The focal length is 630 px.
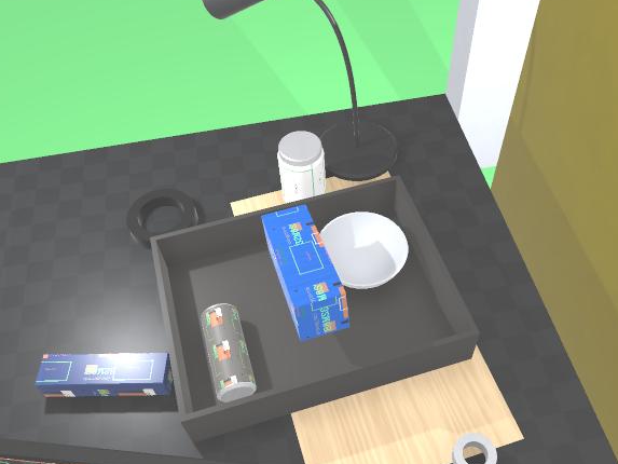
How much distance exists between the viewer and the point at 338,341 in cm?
90.5

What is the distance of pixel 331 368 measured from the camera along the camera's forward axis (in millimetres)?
879

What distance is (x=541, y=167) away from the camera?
3.970 feet

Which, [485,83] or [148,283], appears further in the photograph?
[485,83]

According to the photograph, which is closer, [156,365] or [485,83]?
[156,365]

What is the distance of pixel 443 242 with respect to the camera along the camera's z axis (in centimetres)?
100.6

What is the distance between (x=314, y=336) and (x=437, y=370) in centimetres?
19.1

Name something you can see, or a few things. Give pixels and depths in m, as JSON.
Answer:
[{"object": "can", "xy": [228, 353], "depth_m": 0.845}, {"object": "box", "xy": [305, 273], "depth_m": 0.817}]

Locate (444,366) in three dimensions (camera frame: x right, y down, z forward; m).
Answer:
(0.191, 0.189, 0.872)

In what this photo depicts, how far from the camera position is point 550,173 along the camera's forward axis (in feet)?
3.863

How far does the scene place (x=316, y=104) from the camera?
261.9 cm

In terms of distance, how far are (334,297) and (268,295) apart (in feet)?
0.670

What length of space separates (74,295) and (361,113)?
60.9 cm

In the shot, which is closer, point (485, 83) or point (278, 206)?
point (278, 206)

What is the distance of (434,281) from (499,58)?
1.252 metres

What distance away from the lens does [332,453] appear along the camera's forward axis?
0.809 metres

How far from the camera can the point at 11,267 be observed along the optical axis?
1.026m

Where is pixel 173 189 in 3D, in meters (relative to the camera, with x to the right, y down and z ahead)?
(-0.232, -0.073, 1.078)
